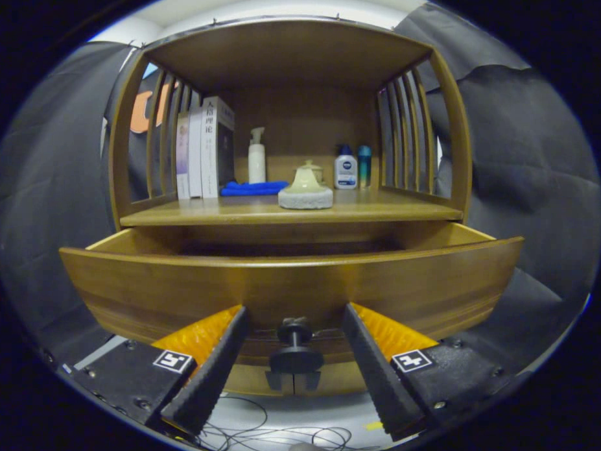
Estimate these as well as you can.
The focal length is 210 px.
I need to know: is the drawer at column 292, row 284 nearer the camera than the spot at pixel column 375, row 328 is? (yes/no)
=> no
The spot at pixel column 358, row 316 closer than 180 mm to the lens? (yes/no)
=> yes
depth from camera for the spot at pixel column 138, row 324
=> 140 mm
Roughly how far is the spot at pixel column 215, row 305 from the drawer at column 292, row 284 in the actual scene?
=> 62 mm
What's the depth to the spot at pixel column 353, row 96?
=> 548 mm
